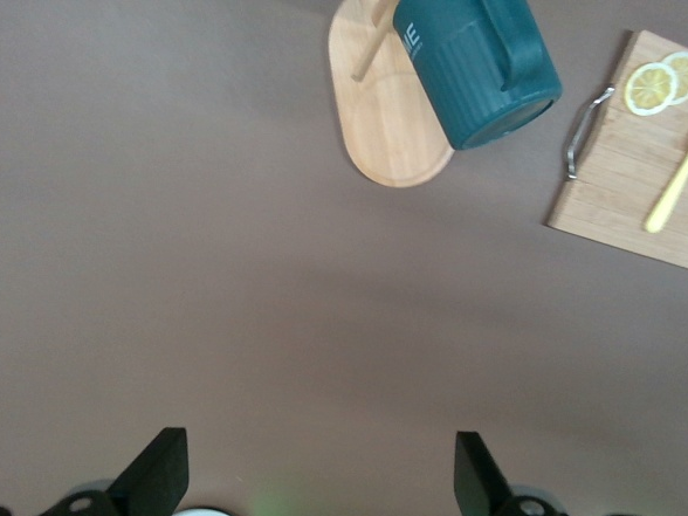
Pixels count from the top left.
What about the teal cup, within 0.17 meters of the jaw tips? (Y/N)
N.

